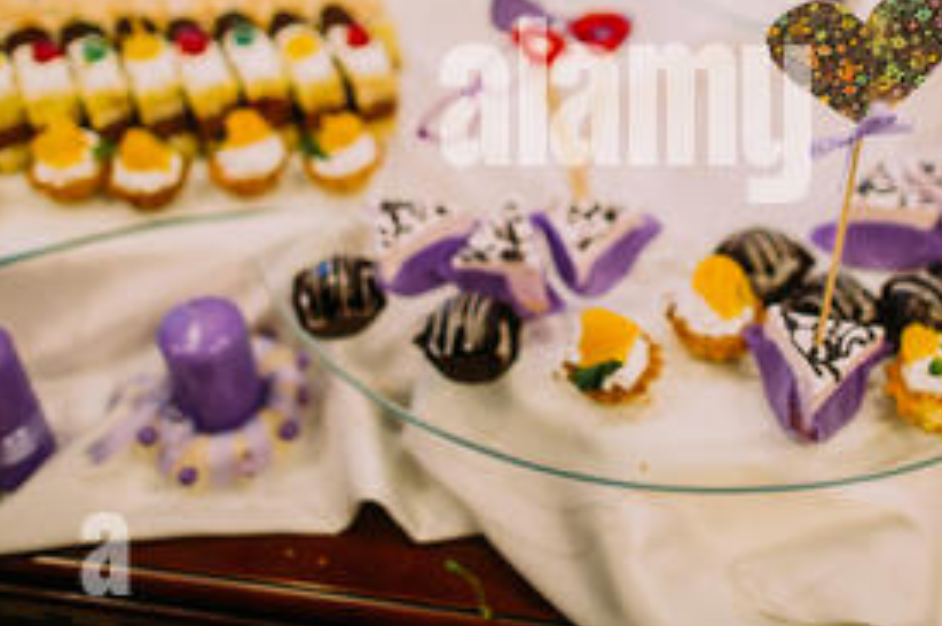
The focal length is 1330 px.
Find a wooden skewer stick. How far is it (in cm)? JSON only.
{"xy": [840, 245], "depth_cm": 52.9}
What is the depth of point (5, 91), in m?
0.653
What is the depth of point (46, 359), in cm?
68.7
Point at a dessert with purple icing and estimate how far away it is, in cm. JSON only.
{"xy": [816, 366], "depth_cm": 53.9}
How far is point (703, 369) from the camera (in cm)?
58.5
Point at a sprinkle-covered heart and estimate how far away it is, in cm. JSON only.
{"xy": [864, 46], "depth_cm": 49.6}
